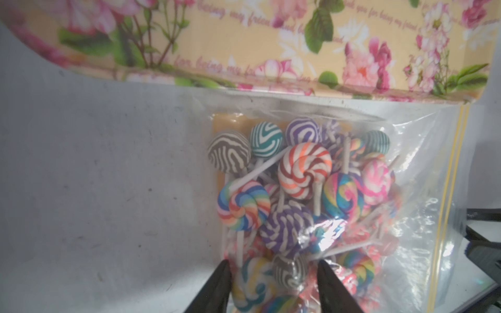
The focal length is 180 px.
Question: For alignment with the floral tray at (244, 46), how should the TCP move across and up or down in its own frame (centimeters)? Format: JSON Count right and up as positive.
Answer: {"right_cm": -1, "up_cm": 10}

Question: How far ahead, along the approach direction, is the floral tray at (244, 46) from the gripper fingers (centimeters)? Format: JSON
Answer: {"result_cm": 4}

